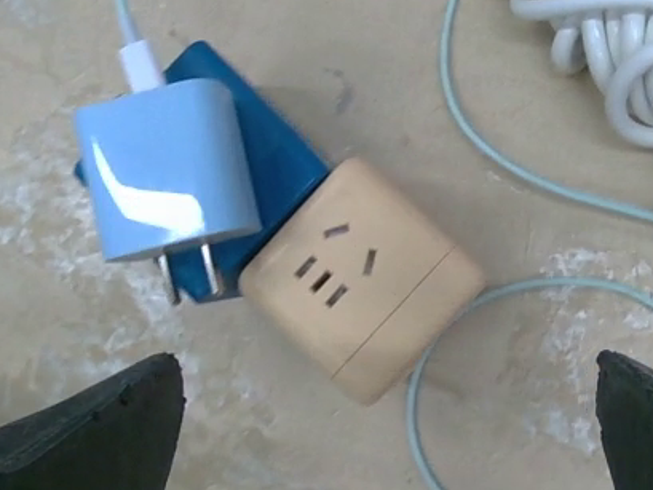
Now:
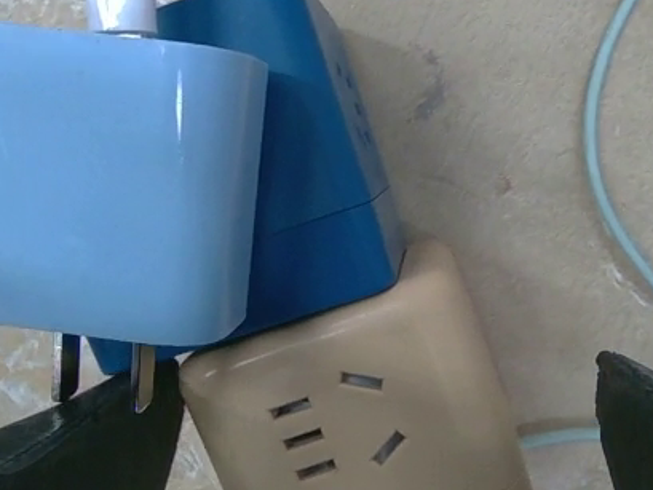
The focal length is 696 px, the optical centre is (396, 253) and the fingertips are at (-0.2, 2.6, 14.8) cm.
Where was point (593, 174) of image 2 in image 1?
[456, 115]
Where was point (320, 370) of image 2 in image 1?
[312, 236]
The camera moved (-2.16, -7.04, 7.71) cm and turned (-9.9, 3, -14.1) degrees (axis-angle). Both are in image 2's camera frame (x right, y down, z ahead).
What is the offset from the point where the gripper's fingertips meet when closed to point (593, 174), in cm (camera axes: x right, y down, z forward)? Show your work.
Same point in image 1: (456, 115)
Lens distortion: small
Corrected for the turn = (456, 115) rotated by (9.9, -3, 14.1) degrees = (470, 2)
Shift in y = 2 - 174 = -172 px
Pixels from centre = 2 - 253 = -251 px
Depth = (focal length × move down - pixels from centre × move ahead) / shift = (696 × (-7.04) - (-251) × 7.71) / (-172) = (-4899.84 - (-1935.21)) / (-172) = -2964.63 / (-172) = 17.2 cm
Right of the camera = (x - centre x) × depth / focal length = (593 - 396) × 17.2 / 696 = 4.9 cm
Down from the camera = (y - centre y) × depth / focal length = (174 - 253) × 17.2 / 696 = -2.0 cm
From the fingertips = (right, down, depth) - fingertips = (4.9, -2.0, 17.2) - (-0.2, 2.6, 14.8) = (5.1, -4.6, 2.4) cm
Between the fingers? no
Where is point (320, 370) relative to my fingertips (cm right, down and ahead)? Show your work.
Same point in image 1: (312, 236)
Lens distortion: small
Corrected for the turn = (312, 236) rotated by (9.9, -3, 14.1) degrees = (295, 89)
Shift in y = 89 - 370 = -281 px
Pixels from centre = 89 - 253 = -164 px
Depth = (focal length × move down - pixels from centre × move ahead) / shift = (696 × (-7.04) - (-164) × 7.71) / (-281) = (-4899.84 - (-1264.44)) / (-281) = -3635.4 / (-281) = 12.9 cm
Right of the camera = (x - centre x) × depth / focal length = (320 - 396) × 12.9 / 696 = -1.4 cm
Down from the camera = (y - centre y) × depth / focal length = (370 - 253) × 12.9 / 696 = 2.2 cm
From the fingertips = (right, down, depth) - fingertips = (-1.4, 2.2, 12.9) - (-0.2, 2.6, 14.8) = (-1.2, -0.4, -1.9) cm
Between the fingers? maybe
